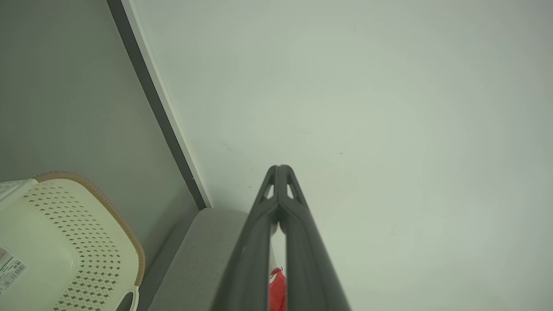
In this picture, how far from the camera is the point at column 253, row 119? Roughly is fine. Approx. 639 mm
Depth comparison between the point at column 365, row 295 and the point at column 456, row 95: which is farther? The point at column 365, row 295
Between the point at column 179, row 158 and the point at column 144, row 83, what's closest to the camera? The point at column 144, row 83
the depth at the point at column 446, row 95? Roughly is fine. Approx. 558 mm
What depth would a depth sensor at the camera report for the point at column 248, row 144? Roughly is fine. Approx. 687 mm
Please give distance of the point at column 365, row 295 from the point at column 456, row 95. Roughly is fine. Approx. 1004 mm
